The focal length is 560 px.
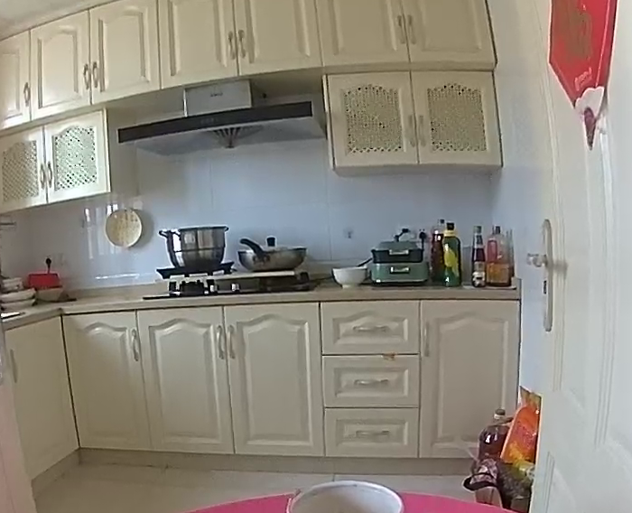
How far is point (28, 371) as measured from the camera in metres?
2.13

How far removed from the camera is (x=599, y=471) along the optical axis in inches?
31.79

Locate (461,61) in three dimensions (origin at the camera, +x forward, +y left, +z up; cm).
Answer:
(232.1, -65.4, 88.6)

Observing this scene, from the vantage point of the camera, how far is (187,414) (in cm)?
238.3

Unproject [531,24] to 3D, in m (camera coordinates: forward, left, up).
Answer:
(1.161, -0.508, 0.564)

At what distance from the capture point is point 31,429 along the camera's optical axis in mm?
2085

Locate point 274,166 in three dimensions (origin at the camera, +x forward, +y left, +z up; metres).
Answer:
(2.772, 0.196, 0.454)

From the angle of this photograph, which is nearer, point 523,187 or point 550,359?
point 550,359

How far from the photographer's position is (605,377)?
832mm

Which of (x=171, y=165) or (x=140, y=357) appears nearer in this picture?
(x=140, y=357)

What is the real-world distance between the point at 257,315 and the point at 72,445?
1139 mm

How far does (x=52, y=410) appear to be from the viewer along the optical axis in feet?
7.47

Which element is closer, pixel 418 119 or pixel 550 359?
pixel 550 359

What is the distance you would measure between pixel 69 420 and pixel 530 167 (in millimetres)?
2310

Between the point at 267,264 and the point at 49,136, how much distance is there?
4.566 feet

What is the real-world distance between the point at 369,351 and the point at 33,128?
2.11 meters

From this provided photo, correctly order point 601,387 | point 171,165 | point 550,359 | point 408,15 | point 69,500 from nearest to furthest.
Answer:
point 601,387, point 550,359, point 69,500, point 408,15, point 171,165

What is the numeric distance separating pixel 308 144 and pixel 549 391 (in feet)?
6.04

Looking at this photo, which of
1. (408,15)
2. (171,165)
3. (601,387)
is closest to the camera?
(601,387)

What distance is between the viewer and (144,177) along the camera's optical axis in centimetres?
288.8

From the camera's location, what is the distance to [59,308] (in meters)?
2.43

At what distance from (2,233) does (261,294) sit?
164.0 cm

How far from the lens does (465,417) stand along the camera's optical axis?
220.6 centimetres
